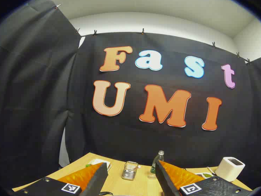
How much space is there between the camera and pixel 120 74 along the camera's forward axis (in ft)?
3.010

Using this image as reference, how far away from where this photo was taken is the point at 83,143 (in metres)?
0.897

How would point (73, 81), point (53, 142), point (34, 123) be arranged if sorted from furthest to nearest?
1. point (73, 81)
2. point (53, 142)
3. point (34, 123)

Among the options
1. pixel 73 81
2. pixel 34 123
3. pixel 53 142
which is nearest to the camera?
pixel 34 123

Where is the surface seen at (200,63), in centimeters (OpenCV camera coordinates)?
(59.1, -34.6, 78.3)

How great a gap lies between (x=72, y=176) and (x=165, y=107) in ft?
2.546

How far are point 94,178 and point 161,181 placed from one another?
3.02 inches

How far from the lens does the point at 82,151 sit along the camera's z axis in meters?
0.868

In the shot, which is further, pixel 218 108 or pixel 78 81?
pixel 78 81

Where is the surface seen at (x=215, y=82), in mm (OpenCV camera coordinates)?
(698, -162, 721)

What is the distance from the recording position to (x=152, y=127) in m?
0.787

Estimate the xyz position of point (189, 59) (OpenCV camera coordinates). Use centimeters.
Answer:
(50.0, -38.4, 81.5)

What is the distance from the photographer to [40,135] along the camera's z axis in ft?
2.065

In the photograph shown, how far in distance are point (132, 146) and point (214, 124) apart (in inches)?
26.65

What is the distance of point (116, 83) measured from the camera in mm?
901

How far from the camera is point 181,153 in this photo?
2.254ft

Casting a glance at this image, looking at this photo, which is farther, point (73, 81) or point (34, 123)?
point (73, 81)

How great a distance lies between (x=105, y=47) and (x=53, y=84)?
2.036 ft

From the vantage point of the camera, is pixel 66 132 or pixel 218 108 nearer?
pixel 218 108

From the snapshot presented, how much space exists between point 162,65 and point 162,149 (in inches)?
29.64

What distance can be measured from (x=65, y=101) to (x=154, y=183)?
1.031 metres

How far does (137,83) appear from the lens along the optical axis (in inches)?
34.43

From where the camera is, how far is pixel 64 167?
43.8 cm
